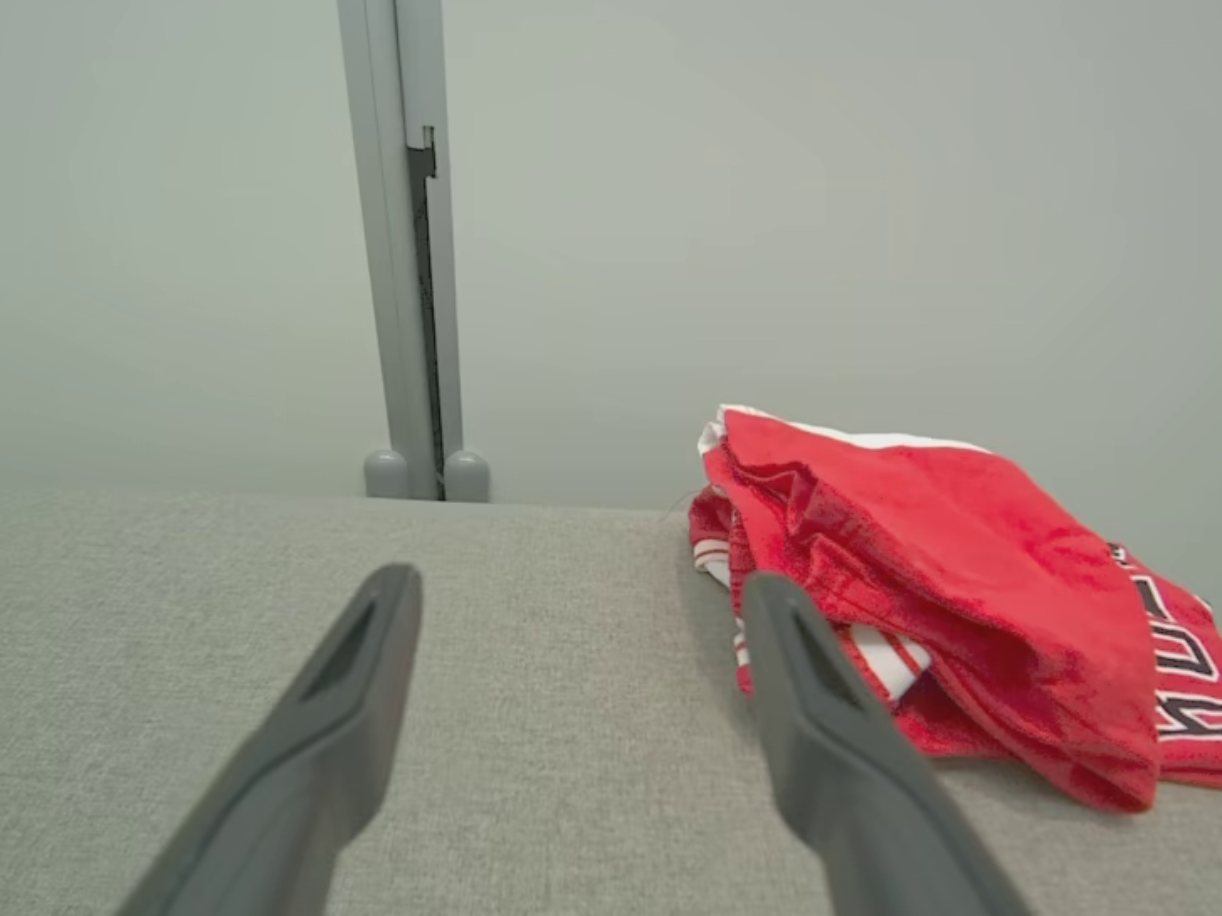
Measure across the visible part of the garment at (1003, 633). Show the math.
Physical span ≈ 22.4 cm
Edge pixels: (717, 421), (1207, 784)
Span in pixels = √((1207 - 717)² + (784 - 421)²) = 610 px
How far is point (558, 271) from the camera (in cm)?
62.3
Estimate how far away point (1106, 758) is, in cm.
25.6
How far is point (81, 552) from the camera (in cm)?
37.7
